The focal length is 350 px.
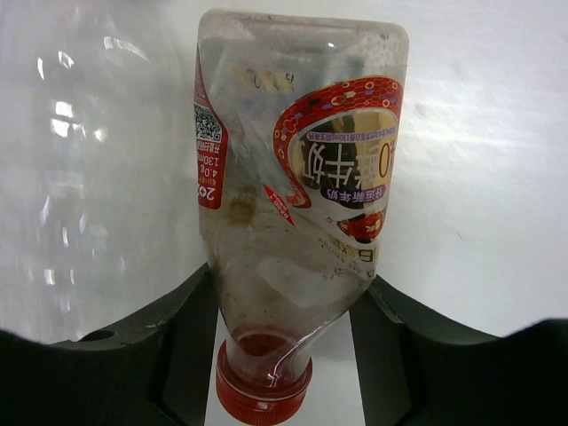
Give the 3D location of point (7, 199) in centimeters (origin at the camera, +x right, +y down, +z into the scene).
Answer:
(-14.7, -0.8, 18.0)

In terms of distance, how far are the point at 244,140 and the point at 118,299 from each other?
133 mm

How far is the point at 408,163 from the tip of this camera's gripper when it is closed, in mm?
70

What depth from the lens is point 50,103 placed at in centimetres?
16.5

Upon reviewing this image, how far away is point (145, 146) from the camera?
0.535 feet

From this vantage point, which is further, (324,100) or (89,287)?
(89,287)

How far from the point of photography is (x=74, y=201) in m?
0.175

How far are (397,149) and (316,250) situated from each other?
0.226 ft

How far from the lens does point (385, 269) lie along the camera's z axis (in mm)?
161

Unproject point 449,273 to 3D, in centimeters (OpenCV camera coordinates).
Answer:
(7.3, 2.6, 15.7)

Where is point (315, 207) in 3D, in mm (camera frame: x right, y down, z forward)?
(8, -2, 101)

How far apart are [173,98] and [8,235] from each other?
0.121 meters

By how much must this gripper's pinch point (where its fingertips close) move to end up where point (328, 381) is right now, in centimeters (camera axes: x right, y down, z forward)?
(2.3, 6.2, 3.0)

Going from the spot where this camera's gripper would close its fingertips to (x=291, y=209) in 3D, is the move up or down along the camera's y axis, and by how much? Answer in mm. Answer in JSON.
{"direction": "up", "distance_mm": 25}

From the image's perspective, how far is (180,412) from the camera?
9.1 cm

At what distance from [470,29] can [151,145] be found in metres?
0.143

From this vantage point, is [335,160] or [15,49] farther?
[15,49]

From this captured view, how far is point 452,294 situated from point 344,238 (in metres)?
0.086

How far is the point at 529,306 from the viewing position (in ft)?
0.511

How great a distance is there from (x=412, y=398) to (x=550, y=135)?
5.01 inches

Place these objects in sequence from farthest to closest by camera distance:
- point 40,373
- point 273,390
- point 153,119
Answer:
point 153,119 → point 273,390 → point 40,373

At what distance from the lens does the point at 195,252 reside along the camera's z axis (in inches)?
6.77

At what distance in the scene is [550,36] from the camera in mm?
131

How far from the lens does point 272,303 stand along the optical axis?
0.372 ft

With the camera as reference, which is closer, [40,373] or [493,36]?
[40,373]

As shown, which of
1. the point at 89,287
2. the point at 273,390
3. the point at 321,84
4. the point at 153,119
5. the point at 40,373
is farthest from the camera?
the point at 89,287

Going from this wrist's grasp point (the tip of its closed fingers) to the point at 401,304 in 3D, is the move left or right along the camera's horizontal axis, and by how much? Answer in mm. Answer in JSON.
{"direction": "right", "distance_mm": 33}
